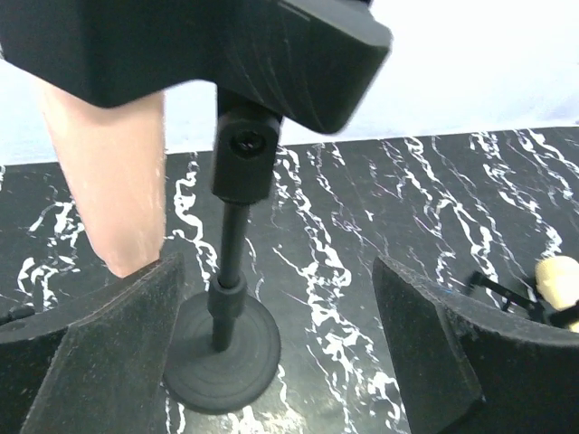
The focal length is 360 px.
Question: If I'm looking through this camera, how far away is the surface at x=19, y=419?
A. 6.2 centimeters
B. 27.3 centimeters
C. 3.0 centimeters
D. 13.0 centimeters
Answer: A. 6.2 centimeters

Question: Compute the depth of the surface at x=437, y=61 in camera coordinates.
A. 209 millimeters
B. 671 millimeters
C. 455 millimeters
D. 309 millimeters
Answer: C. 455 millimeters

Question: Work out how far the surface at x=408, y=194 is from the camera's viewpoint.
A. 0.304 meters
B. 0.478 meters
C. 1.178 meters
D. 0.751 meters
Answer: B. 0.478 meters

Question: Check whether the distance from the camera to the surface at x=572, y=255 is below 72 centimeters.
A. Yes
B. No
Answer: A. Yes

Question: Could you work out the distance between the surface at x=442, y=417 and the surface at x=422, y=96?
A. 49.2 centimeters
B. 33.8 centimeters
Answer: A. 49.2 centimeters

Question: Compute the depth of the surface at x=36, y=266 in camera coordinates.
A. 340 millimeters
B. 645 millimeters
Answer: A. 340 millimeters

